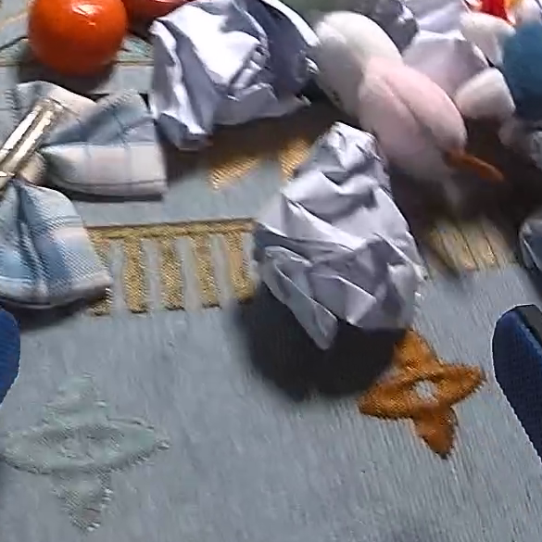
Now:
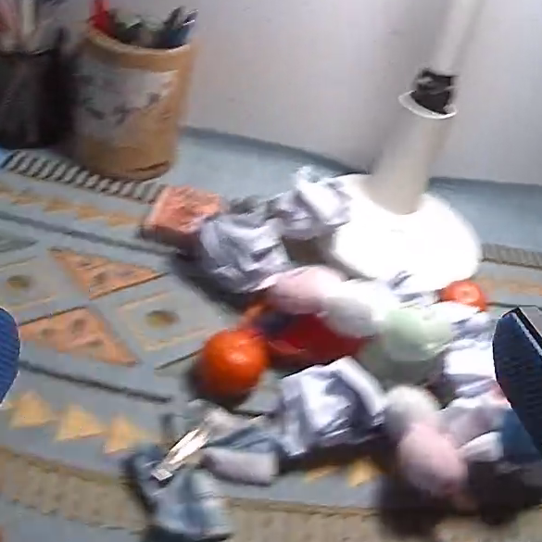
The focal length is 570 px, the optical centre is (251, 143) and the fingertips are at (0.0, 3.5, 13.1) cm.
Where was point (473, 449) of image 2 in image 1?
[468, 99]
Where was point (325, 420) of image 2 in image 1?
[229, 69]
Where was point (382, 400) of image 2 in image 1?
[311, 33]
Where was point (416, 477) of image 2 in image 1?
[397, 137]
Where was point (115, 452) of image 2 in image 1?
out of view
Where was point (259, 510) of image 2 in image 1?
[152, 241]
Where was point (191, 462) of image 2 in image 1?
[26, 173]
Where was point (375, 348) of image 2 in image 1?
out of view
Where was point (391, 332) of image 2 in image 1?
out of view
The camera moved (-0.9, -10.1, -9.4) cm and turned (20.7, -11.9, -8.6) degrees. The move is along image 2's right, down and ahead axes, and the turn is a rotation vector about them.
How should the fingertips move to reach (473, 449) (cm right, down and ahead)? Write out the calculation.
Same point in image 1: (468, 99)
Lens distortion: too large to triangulate
Depth by eye ≈ 25.2 cm
Right of the camera ≈ 11.7 cm
Down from the camera ≈ 16.1 cm
From the fingertips = (right, down, depth) - fingertips = (11.7, 16.1, 25.2) - (0.0, 3.5, 13.1) = (11.7, 12.6, 12.1) cm
Would the fingertips close on that exact spot? no
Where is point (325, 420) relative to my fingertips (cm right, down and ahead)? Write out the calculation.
Same point in image 1: (229, 69)
Lens distortion: too large to triangulate
Depth by eye ≈ 27.1 cm
Right of the camera ≈ 3.9 cm
Down from the camera ≈ 14.4 cm
From the fingertips = (right, down, depth) - fingertips = (3.9, 14.4, 27.1) - (0.0, 3.5, 13.1) = (3.9, 10.9, 14.0) cm
Would the fingertips close on that exact spot? no
